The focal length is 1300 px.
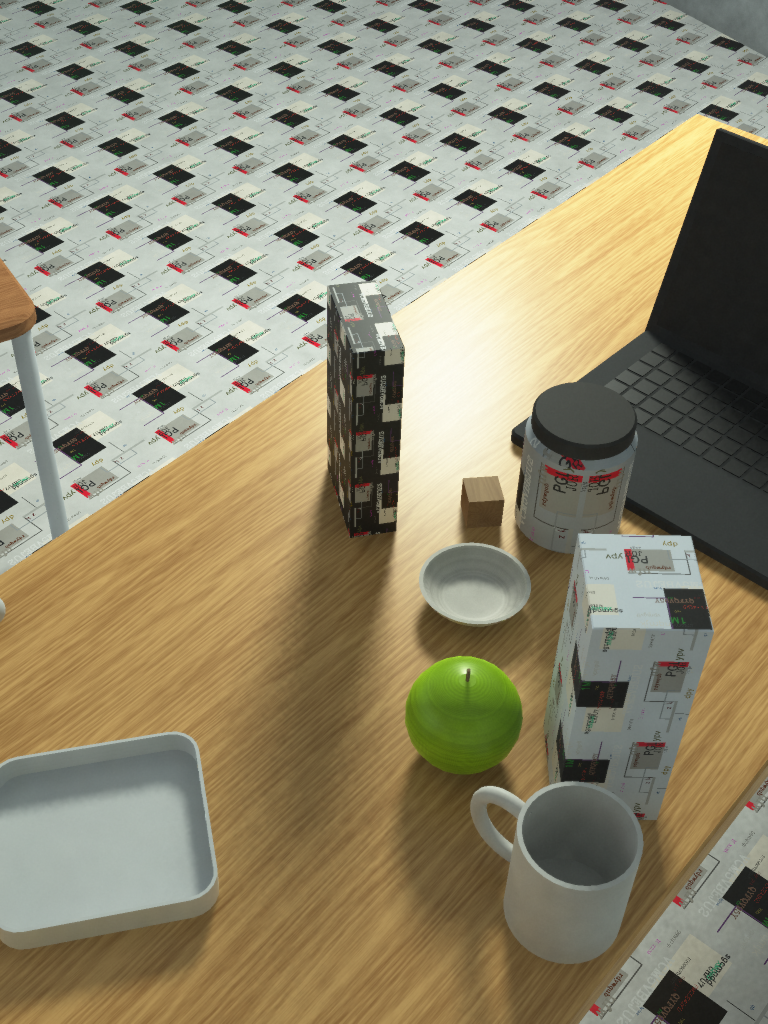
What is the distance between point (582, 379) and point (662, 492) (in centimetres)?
15.3

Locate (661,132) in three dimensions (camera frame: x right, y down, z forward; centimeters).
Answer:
(66.9, -91.5, 313.7)

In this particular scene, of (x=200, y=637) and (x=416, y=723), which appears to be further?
(x=200, y=637)

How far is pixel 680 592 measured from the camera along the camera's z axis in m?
0.725

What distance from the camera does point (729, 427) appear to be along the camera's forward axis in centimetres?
110.1

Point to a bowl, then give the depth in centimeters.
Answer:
(474, 584), 97.2 centimeters

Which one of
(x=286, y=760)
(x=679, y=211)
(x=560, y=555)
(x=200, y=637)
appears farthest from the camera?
(x=679, y=211)

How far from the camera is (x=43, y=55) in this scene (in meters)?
3.350

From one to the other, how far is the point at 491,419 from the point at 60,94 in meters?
2.446

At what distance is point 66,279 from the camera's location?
102.70 inches

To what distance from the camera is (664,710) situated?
75.3cm

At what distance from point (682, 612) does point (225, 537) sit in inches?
16.17

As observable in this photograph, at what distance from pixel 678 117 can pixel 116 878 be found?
2.831 metres

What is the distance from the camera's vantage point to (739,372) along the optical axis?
1155mm

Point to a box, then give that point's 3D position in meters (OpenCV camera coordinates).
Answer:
(364, 406), at (-0.014, -0.075, 0.921)

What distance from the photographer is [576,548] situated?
30.03 inches

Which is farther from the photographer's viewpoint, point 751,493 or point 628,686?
point 751,493

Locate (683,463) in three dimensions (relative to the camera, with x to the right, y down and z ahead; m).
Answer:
(0.246, -0.040, 1.067)

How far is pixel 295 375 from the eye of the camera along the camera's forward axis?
2401 millimetres
